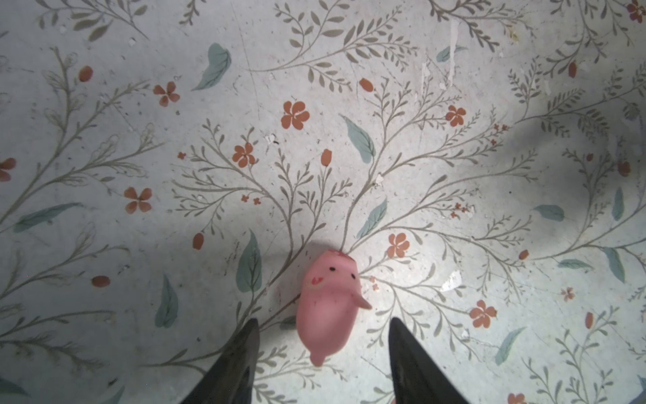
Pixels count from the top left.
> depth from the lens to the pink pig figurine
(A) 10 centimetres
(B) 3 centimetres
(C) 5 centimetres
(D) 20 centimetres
A
